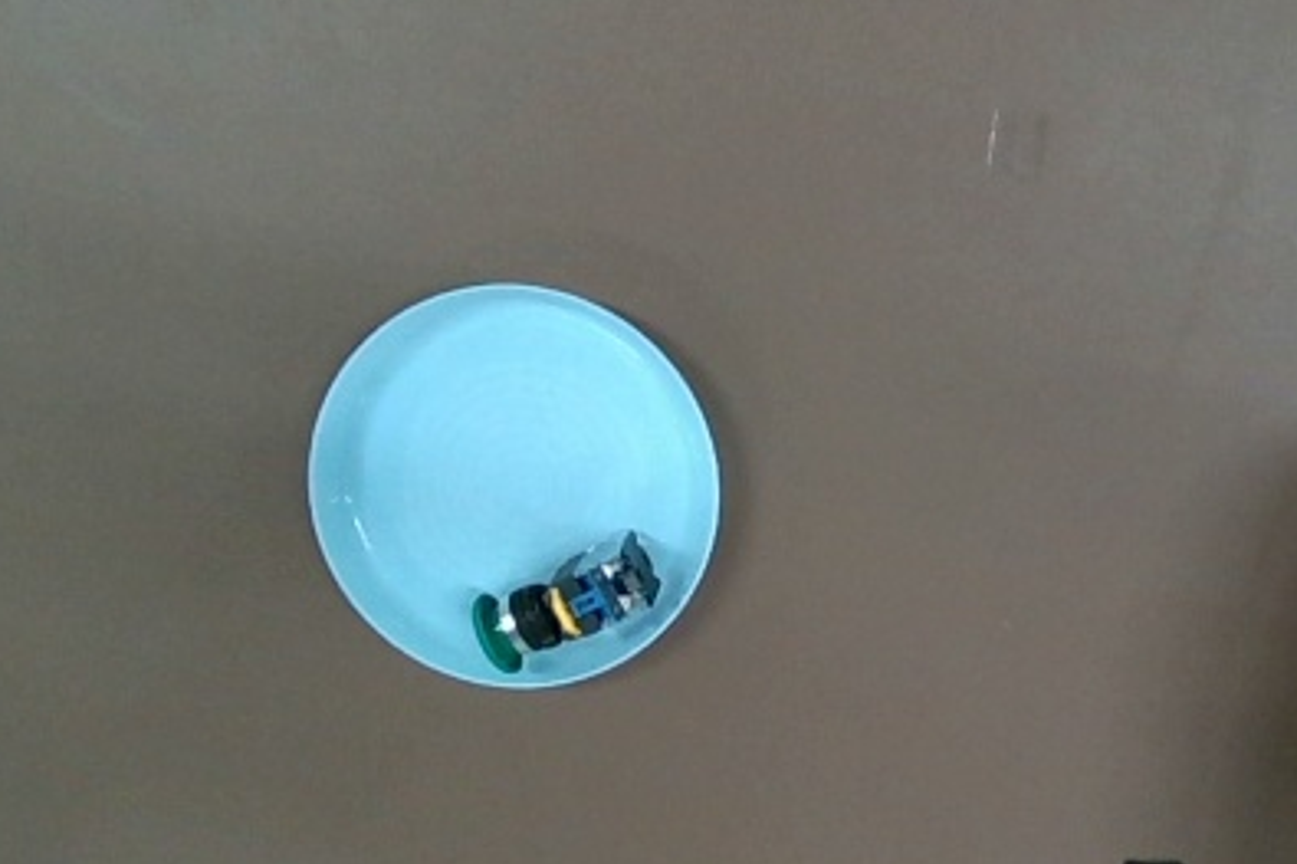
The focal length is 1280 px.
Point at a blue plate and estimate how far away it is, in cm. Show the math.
Pixel: (507, 428)
Edges: (310, 487), (717, 487)
Span in the image = 717 − 310 = 407 px
True span ≈ 18.6 cm
Distance = focal length × true span / span in the image = 1280 × 18.6 / 407 = 58.5 cm
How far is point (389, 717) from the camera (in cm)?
60.7
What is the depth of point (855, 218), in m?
0.570
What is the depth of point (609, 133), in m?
0.566
